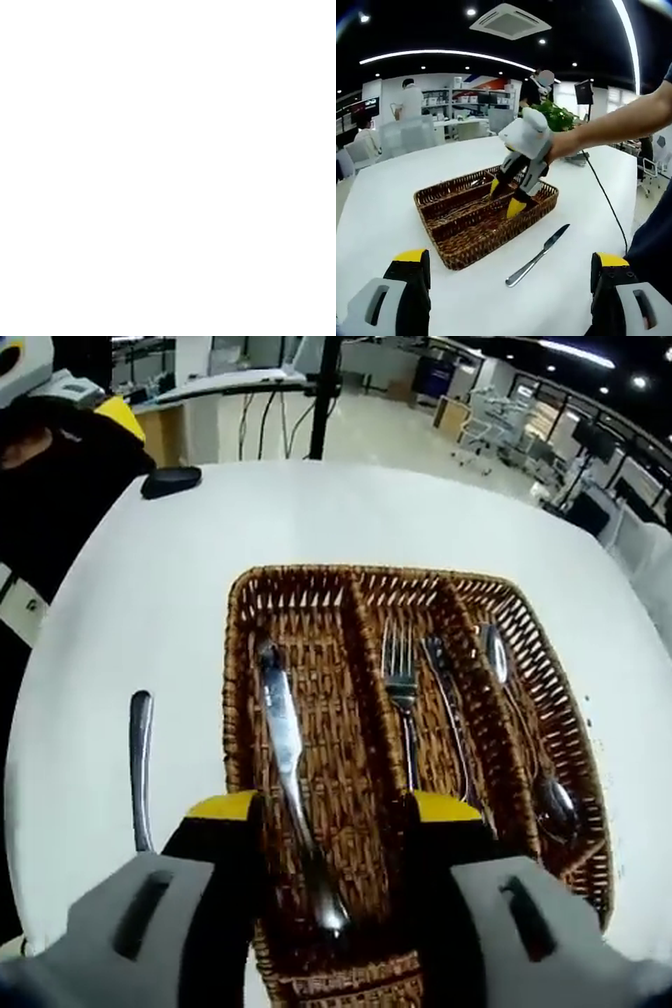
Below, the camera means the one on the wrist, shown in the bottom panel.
(1) How far does the camera sit from the spoon at [556, 809] in mm?
Solution: ~169 millimeters
(2) How far does the camera sit from the spot at pixel [521, 584] in mm?
Solution: ~326 millimeters
(3) How far does the camera sit from the spot at pixel [480, 519] in mm?
Solution: ~400 millimeters
(4) How far does the camera sit from the wicker cutlery tray at [321, 617] in mm?
Solution: ~241 millimeters
(5) How far does the camera sit from the knife at [286, 756] in mm?
Solution: ~177 millimeters
(6) How far does the camera sit from the spot at pixel [194, 556] in mm?
Solution: ~271 millimeters
(7) Checking: how far is the spot at pixel [349, 747] from my camera right now in mm?
Solution: ~193 millimeters
